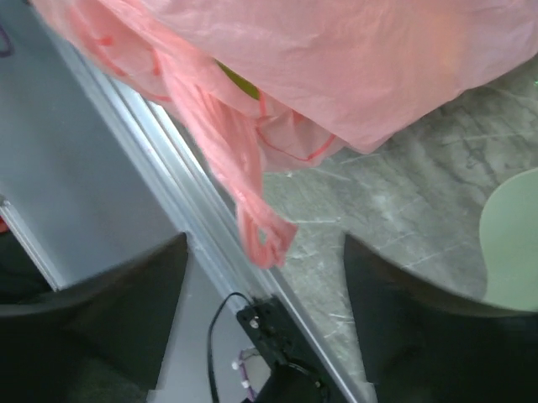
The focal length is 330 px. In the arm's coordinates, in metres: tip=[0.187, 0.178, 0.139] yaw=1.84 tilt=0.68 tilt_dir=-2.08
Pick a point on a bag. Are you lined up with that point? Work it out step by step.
Bag: pixel (359, 67)
Where the gripper would land, going straight down: (263, 240)
Gap right in the image ≈ 0.031 m
Gap up in the image ≈ 0.072 m
Image right, in the arm's axes = (cos(yaw), sin(yaw)) = (cos(1.84), sin(1.84)) = (-0.266, 0.964)
Image up, in the arm's axes = (-sin(yaw), cos(yaw)) = (-0.964, -0.266)
Move = gap right · image right + gap up · image up = 0.031 · (-0.266, 0.964) + 0.072 · (-0.964, -0.266) = (-0.078, 0.011) m
Goal = tip + move = (0.187, 0.178) + (-0.078, 0.011) = (0.109, 0.189) m
Distance to move = √((-0.078)² + 0.011²) = 0.079 m
Lined up (within 0.02 m)? 0.079 ≥ 0.02, so no
